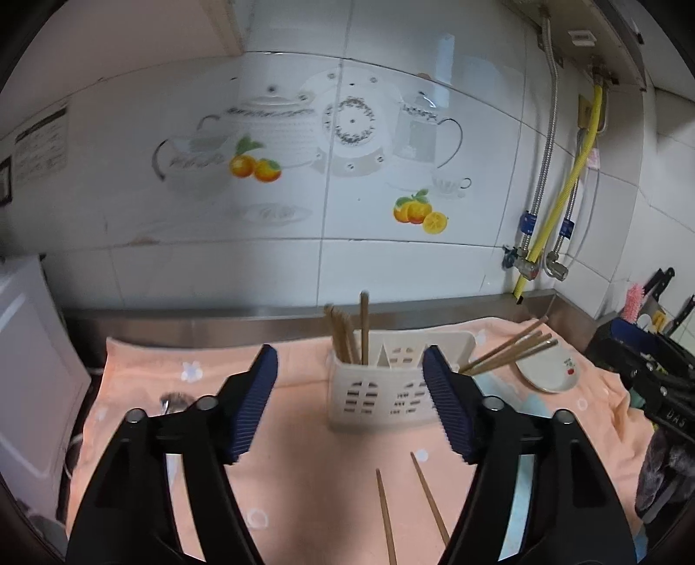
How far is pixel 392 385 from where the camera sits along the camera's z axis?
0.291m

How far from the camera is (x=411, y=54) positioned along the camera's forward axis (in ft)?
0.855

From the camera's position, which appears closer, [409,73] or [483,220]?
[409,73]

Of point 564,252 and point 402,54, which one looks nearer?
point 402,54

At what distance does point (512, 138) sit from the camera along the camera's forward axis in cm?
35.7

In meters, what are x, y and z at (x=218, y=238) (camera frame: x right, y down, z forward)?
(-0.175, -0.056, 0.323)

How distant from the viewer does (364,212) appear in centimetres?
36.2

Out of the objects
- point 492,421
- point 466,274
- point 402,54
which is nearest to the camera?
point 492,421

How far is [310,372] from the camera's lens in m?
0.399

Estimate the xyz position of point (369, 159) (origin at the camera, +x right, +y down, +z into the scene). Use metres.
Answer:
(0.025, -0.159, 0.327)

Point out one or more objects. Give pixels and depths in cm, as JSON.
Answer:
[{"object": "caddy", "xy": [382, 391], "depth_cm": 29.6}]

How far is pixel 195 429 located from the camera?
6.3 cm

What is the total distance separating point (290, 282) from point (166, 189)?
22.2 cm

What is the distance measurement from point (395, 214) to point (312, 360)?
0.252m

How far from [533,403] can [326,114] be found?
0.596 metres

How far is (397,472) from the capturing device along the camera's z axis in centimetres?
28.4

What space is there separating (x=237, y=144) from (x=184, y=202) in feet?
0.328

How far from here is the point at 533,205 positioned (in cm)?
40.4
